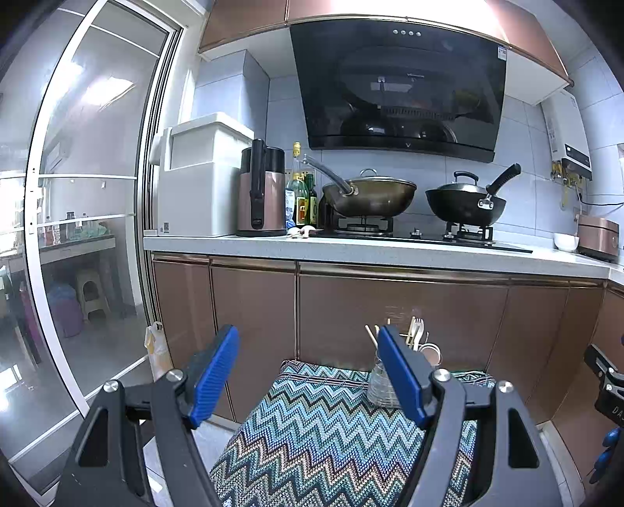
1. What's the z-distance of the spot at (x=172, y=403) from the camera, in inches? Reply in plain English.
The spot at (x=172, y=403) lies at roughly 2.5 in from the camera.
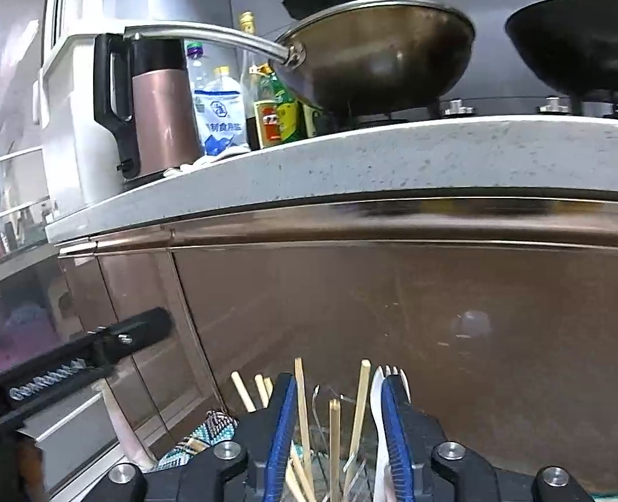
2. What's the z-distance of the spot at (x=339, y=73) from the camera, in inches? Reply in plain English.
The spot at (x=339, y=73) lies at roughly 17.2 in from the camera.
